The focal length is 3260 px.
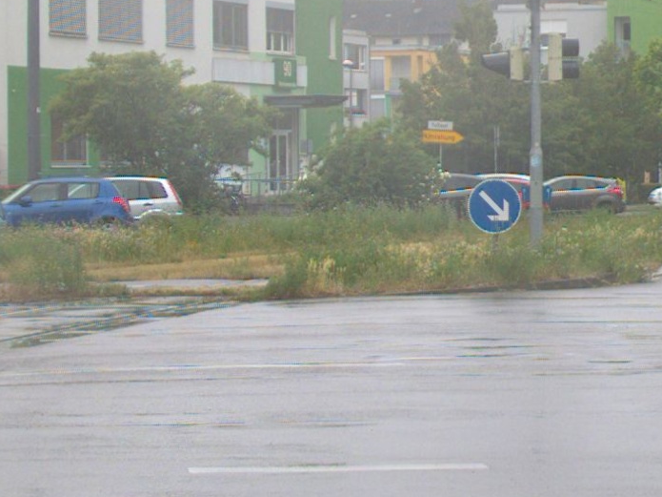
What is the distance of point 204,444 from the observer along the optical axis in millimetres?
16862

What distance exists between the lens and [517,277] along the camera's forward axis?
3527cm

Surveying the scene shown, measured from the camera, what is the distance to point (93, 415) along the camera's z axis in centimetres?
1884

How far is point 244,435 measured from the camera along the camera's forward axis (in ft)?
57.8

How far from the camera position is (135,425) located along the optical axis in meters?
18.2
